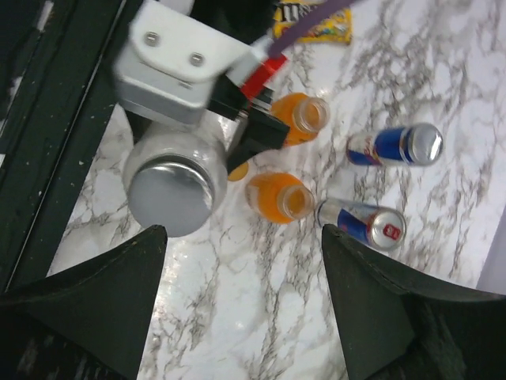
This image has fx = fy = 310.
Viewed from the camera, which direction does the silver lid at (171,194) move if it trades places with the orange bottle at (277,195): left or right?
=> right
From the camera's view, would pushing the silver lid on its left side make it slide toward the orange bottle at (277,195)?
=> yes
If you set aside whichever of the orange bottle at (277,195) and the silver lid is farther from the camera, is the orange bottle at (277,195) what remains?
=> no
Should the photographer's focus distance for the silver lid be set nearer or farther compared with that for the orange bottle at (277,195)?
=> nearer
